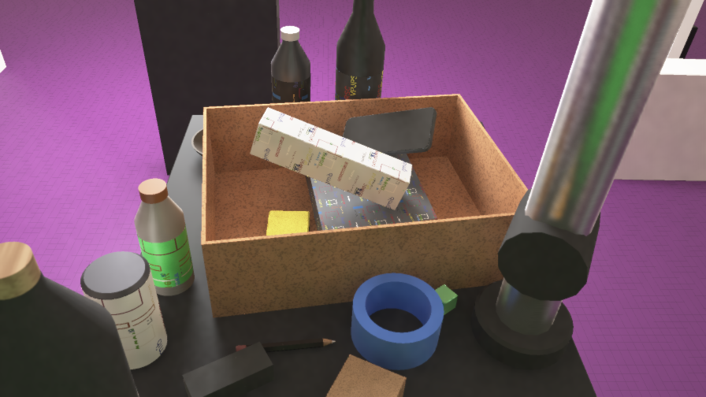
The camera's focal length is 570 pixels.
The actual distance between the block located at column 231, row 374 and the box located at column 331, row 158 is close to 279 millimeters.
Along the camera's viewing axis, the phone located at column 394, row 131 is 801 millimeters out.
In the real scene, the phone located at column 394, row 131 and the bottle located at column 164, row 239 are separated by 346 millimeters, point to point.
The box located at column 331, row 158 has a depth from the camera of 706 millimeters.
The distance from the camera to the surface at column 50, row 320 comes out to 329 millimeters.
